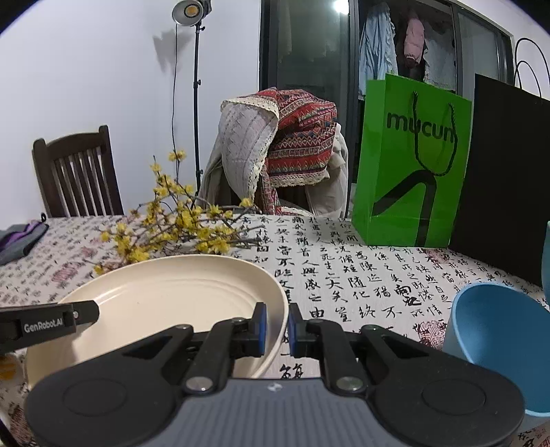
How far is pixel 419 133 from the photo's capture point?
12.32 inches

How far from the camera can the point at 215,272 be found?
218mm

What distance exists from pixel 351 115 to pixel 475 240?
1.638 m

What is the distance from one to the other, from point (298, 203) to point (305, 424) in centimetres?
106.3

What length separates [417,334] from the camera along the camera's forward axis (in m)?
0.230

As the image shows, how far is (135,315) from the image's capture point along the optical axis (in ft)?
0.623

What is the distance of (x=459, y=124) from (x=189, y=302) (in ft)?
1.483

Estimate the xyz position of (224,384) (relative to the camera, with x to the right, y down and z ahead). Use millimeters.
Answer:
(-13, 34, 57)

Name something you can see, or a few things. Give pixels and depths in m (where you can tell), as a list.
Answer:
- black bag (505, 178)
- green paper bag (412, 165): 0.339 m
- blue bowl (495, 344)

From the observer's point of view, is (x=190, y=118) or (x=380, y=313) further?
(x=190, y=118)

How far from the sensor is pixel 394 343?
75 millimetres

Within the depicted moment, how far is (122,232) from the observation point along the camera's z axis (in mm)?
285

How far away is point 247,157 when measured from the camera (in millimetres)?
782

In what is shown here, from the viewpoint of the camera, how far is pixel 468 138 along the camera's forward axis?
305 mm

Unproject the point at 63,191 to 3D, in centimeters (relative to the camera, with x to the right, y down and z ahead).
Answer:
(-73.5, -19.8, 64.5)

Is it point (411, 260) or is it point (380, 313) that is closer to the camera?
point (380, 313)

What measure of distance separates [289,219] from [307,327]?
1.304 ft

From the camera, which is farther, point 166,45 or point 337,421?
point 166,45
